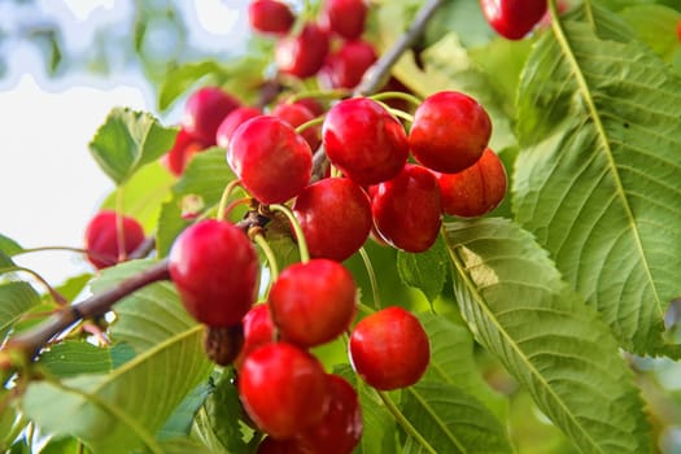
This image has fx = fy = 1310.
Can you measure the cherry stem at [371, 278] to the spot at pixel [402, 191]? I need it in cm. 4.5 centimetres
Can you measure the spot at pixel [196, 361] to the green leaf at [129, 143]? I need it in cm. 10.6 centimetres
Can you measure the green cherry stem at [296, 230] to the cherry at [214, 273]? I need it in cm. 3.2 centimetres
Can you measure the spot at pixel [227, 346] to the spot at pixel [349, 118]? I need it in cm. 6.6 centimetres
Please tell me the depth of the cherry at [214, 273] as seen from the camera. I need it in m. 0.262 metres
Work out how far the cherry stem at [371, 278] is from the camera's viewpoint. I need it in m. 0.347 metres
